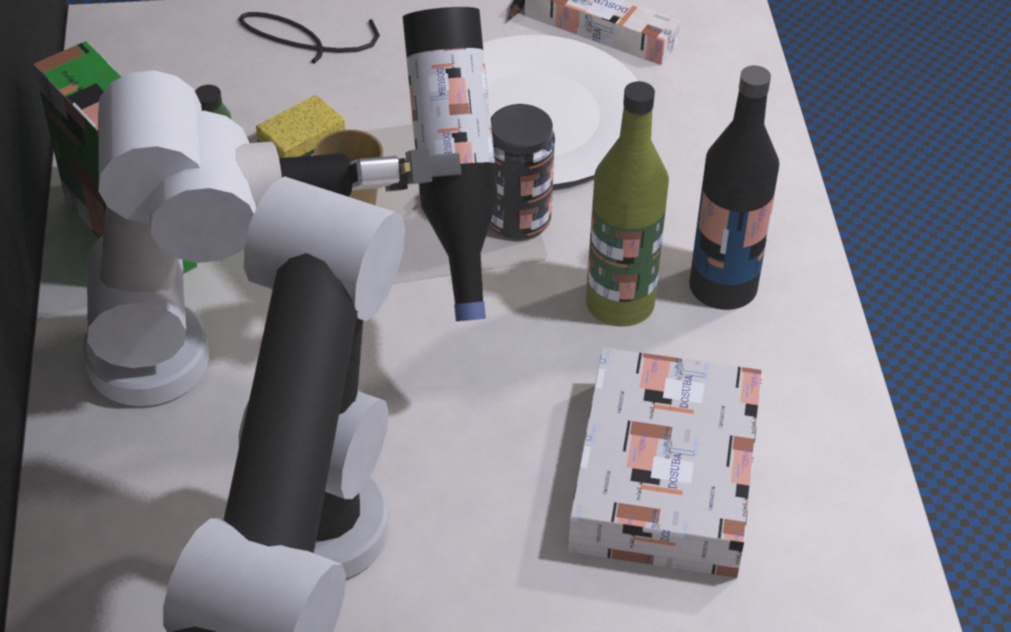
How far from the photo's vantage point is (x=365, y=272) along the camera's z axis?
1485 mm

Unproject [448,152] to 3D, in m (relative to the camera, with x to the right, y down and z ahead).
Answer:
(-0.055, -0.156, 1.727)

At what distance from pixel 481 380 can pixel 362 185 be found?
28.9cm

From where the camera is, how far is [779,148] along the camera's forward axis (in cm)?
213.8

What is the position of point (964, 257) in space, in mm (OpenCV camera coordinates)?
(777, -98, 3055)

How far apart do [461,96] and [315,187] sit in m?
0.257

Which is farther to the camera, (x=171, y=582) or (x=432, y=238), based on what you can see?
(x=432, y=238)

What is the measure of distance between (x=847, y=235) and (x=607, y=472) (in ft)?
4.791

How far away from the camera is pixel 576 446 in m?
1.835

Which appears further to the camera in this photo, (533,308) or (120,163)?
(533,308)

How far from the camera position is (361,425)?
159.9 centimetres

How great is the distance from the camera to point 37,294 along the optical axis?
1984 mm

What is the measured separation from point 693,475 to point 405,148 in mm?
604

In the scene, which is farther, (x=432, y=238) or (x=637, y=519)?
(x=432, y=238)

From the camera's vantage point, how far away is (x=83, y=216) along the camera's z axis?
2.030 meters

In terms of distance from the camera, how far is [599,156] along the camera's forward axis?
210.6 cm

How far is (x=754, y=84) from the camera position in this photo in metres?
1.755
